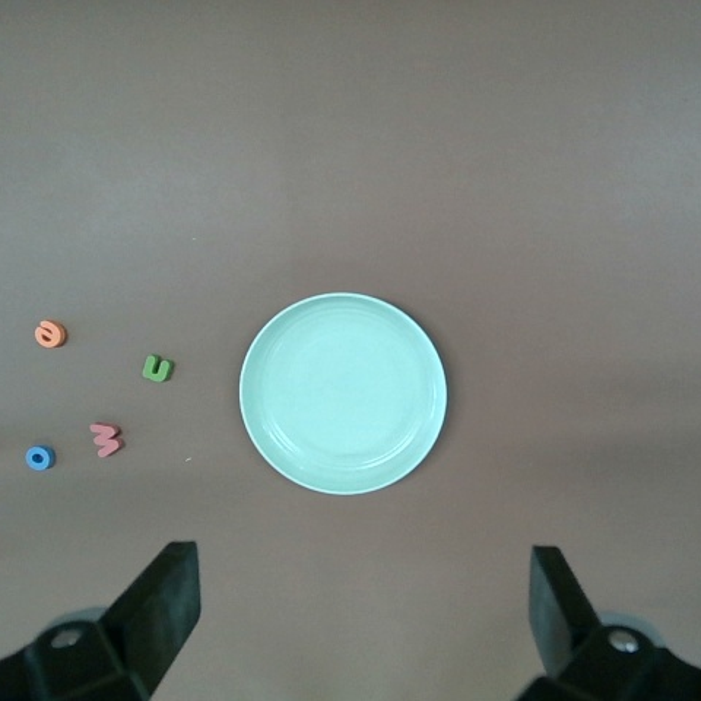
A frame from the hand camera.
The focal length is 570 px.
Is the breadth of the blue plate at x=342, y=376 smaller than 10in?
Yes.
